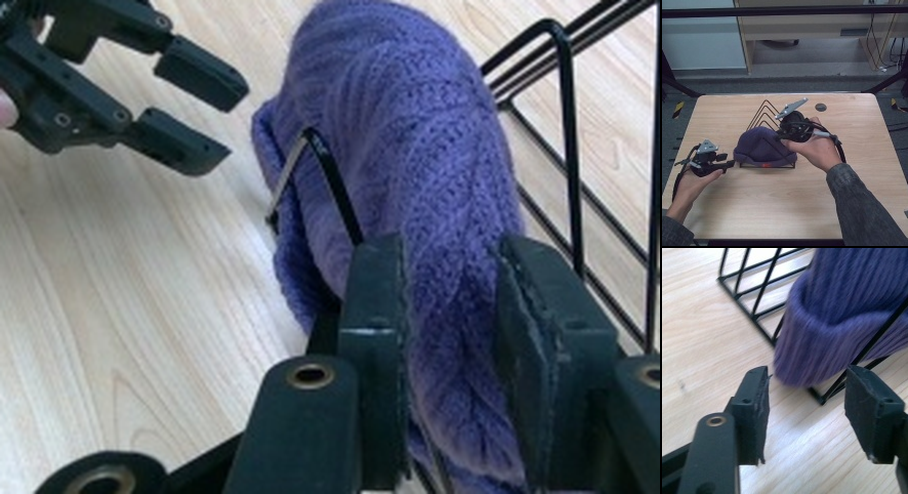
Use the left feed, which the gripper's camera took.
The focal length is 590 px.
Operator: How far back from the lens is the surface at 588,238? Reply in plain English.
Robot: The surface at 588,238 lies at roughly 29.8 centimetres from the camera.
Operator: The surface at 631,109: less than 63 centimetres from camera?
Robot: yes
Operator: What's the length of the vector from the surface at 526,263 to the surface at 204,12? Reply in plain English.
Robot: Measured in 3D, the distance from the surface at 526,263 to the surface at 204,12 is 36.9 centimetres.
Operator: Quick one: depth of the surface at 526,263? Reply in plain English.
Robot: The picture puts the surface at 526,263 at a depth of 8.9 centimetres.
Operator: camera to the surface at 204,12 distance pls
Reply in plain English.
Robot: The z-distance from the camera to the surface at 204,12 is 40.2 centimetres.
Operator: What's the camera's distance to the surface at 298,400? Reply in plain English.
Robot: The range from the camera to the surface at 298,400 is 6.6 centimetres.
